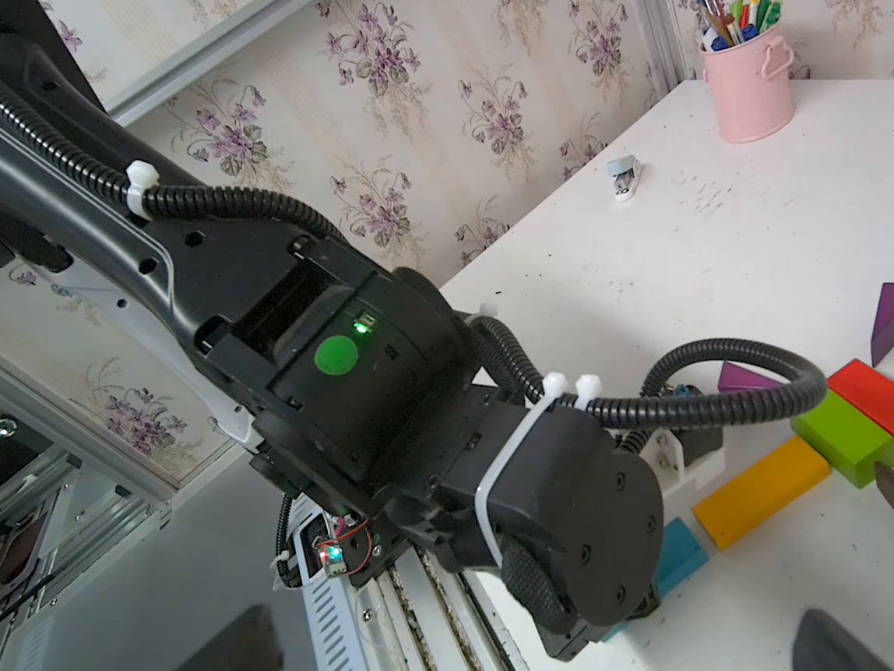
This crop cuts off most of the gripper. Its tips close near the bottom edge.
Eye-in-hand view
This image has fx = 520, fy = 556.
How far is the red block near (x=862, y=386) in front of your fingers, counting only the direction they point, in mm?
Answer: 246 millimeters.
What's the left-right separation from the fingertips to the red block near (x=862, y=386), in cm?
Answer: 22.9 centimeters to the right.
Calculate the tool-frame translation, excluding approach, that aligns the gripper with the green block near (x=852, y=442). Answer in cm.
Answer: 21.0 centimeters to the right, 11.8 centimeters down.
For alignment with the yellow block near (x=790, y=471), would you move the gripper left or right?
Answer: Right.
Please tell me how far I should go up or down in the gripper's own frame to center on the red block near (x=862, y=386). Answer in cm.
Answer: 9.8 centimeters down.
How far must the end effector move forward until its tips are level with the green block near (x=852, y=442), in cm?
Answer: 21.4 centimeters.
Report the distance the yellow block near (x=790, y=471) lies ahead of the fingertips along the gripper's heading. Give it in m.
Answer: 0.223 meters.
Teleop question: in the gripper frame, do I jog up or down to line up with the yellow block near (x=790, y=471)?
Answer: Down.
